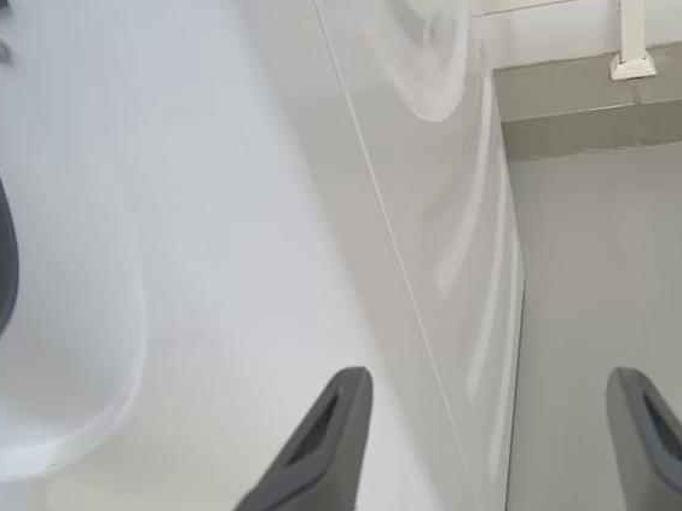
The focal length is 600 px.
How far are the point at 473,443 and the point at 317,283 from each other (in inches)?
8.87

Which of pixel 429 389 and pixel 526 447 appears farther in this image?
pixel 526 447

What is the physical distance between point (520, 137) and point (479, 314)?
0.691m

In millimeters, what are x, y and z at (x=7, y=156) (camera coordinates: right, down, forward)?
(-130, -38, 274)

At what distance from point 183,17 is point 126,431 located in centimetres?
23.3

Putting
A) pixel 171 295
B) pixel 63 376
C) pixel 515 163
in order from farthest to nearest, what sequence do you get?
pixel 515 163
pixel 63 376
pixel 171 295

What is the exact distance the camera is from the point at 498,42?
121.2 centimetres

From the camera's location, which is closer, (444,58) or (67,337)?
(67,337)

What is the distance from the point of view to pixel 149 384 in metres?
0.310

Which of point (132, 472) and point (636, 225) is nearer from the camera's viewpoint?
point (132, 472)

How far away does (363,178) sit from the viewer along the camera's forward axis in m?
0.260

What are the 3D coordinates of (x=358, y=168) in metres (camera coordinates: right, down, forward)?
(0.008, -0.035, 0.256)

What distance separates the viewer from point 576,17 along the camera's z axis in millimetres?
1142

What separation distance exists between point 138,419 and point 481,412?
238 mm

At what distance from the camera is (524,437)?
0.570m

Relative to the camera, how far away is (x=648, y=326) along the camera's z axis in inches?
25.17

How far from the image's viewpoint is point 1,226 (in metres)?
0.304

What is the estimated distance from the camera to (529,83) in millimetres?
1162

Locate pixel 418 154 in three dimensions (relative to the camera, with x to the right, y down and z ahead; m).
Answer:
(0.044, -0.056, 0.340)

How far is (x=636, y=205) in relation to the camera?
848 mm

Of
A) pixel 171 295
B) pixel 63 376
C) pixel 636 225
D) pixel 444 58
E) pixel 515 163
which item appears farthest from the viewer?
pixel 515 163

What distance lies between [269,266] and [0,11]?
0.120 m

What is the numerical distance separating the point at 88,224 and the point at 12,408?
0.597 ft
